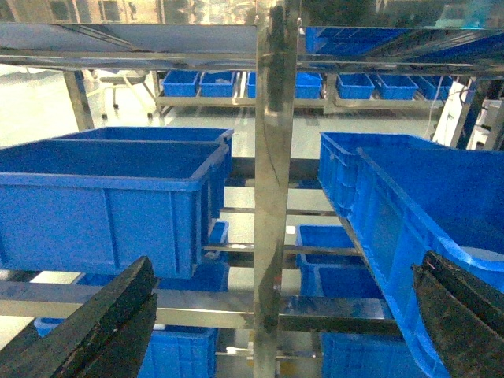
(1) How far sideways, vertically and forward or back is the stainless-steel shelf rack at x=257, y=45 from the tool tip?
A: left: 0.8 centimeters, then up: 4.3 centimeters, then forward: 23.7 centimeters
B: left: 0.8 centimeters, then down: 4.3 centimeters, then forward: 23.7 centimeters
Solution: A
